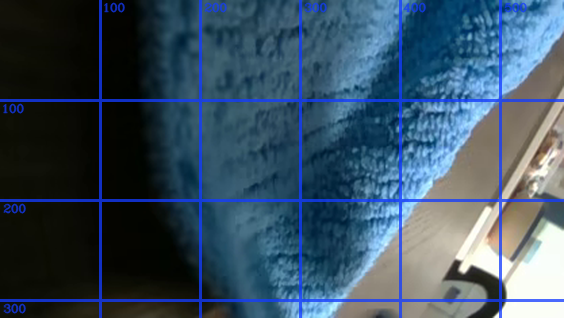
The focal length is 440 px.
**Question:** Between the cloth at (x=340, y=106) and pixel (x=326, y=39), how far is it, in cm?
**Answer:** 1.7

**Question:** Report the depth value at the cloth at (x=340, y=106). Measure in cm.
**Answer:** 8.7

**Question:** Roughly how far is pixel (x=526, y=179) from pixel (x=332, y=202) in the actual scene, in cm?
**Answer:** 106.8

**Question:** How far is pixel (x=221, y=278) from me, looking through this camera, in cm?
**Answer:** 7.8

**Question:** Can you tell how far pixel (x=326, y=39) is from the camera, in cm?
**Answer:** 7.4

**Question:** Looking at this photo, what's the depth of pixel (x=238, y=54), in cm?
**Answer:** 6.2

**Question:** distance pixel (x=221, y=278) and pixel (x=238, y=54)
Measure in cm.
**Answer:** 3.9

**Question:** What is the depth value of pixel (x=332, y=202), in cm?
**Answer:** 9.3

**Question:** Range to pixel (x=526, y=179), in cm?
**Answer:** 99.9

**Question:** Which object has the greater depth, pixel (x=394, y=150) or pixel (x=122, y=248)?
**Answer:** pixel (x=394, y=150)

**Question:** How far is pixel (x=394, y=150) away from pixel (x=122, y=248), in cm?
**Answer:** 5.5

